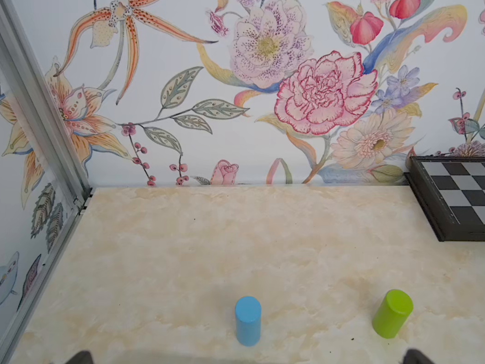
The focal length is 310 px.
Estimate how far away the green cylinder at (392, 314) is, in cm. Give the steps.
Physical size ≈ 6.0 cm
Edge pixels: (381, 336), (404, 292)
Size in pixels = sqrt((404 - 381)^2 + (336 - 292)^2) = 50 px
Distance from the camera = focal length * physical size / size in pixels = 310 * 6.0 / 50 = 37.2 cm
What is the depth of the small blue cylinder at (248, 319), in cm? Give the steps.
Physical size ≈ 6.0 cm
Edge pixels: (248, 296), (248, 346)
Size in pixels = 346 - 296 = 50 px
Distance from the camera = focal length * physical size / size in pixels = 310 * 6.0 / 50 = 37.2 cm
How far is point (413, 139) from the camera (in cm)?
54.8
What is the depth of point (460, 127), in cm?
53.3
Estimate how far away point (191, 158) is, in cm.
56.9
